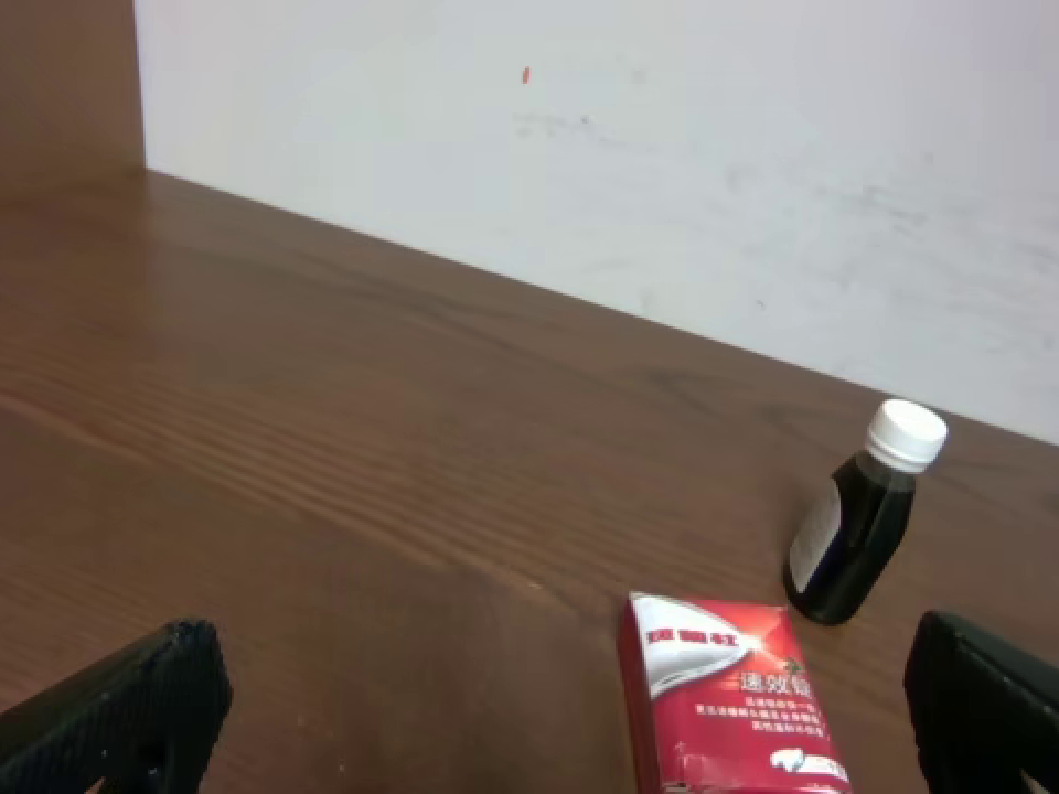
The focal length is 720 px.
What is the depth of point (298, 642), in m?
0.28
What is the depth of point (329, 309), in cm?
52.0
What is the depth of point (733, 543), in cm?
39.1
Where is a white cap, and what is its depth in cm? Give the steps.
Pixel: (905, 428)
Edges: (890, 466), (920, 407)
Apparent span = sqrt((920 - 890)^2 + (466 - 407)^2) = 66 px
Actual span ≈ 2.9 cm
Depth = focal length * actual span / apparent span = 720 * 2.9 / 66 = 31.6 cm
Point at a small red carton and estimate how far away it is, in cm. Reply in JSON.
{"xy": [724, 709], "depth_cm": 25.3}
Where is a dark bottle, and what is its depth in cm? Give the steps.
Pixel: (857, 521)
Edges: (801, 610), (928, 411)
Apparent span = sqrt((928 - 801)^2 + (610 - 411)^2) = 236 px
Actual span ≈ 11.4 cm
Depth = focal length * actual span / apparent span = 720 * 11.4 / 236 = 34.8 cm
